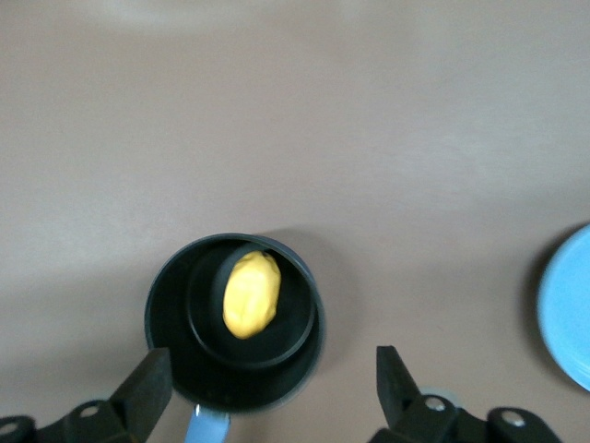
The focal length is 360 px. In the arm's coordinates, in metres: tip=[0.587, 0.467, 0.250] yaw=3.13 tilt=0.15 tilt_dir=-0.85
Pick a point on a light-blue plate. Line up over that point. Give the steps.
Light-blue plate: pixel (564, 291)
Going straight down, the gripper lands at: (306, 276)
Gap right in the image ≈ 0.276 m
Gap up in the image ≈ -0.020 m
Image right, in the arm's axes = (cos(yaw), sin(yaw)) = (cos(3.13), sin(3.13)) = (-1.000, 0.012)
Image up, in the arm's axes = (-sin(yaw), cos(yaw)) = (-0.012, -1.000)
Move = gap right × image right + gap up × image up = 0.276 × (-1.000, 0.012) + (-0.020) × (-0.012, -1.000) = (-0.276, 0.023) m
Target = tip + move = (0.587, 0.467) + (-0.276, 0.023) = (0.311, 0.490) m
Length of the move = √((-0.276)² + 0.023²) = 0.277 m
Already lined up (within 0.02 m)? 0.277 ≥ 0.02, so no
